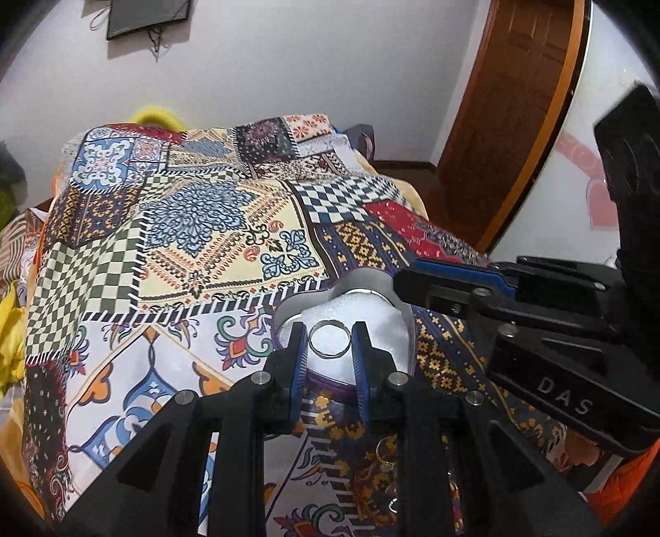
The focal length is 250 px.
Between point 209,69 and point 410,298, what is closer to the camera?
point 410,298

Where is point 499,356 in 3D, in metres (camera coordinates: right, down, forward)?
(0.051, 0.027, 0.061)

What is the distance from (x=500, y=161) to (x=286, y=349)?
1.889 metres

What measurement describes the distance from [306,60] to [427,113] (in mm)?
1055

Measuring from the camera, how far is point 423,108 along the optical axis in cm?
153.1

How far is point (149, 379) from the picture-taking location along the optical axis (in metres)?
0.129

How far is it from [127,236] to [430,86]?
1.968 m

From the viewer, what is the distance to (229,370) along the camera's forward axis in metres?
0.161

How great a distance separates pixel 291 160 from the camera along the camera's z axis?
1.861 feet

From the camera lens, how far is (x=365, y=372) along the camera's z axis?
0.278ft

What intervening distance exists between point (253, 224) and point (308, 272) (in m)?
0.075

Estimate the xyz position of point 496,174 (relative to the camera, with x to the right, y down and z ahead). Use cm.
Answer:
(115.6, -64.0, 141.4)

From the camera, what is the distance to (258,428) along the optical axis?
0.061 m

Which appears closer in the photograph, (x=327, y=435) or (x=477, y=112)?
(x=327, y=435)

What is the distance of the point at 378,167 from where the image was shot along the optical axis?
1816 mm

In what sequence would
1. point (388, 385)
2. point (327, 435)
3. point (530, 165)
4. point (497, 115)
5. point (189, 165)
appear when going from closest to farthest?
point (388, 385) < point (327, 435) < point (189, 165) < point (530, 165) < point (497, 115)

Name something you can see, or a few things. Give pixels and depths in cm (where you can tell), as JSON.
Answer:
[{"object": "wooden door", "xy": [507, 124], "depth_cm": 121.3}, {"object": "silver ring", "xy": [328, 341]}, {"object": "heart-shaped jewelry box", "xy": [363, 285], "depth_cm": 19.6}]

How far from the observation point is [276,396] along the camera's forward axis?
7.4 centimetres
